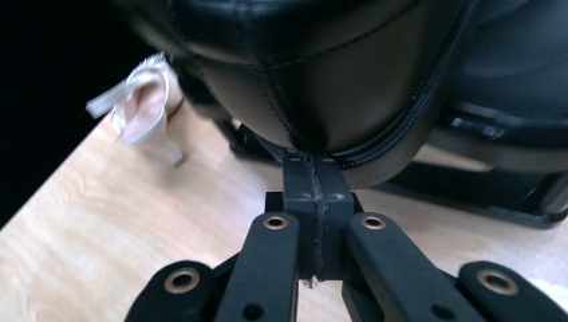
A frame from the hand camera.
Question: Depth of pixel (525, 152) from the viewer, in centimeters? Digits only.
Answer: 11.6

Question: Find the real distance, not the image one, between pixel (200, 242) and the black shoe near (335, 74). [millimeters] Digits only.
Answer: 235

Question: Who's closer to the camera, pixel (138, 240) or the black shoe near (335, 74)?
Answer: black shoe near (335, 74)

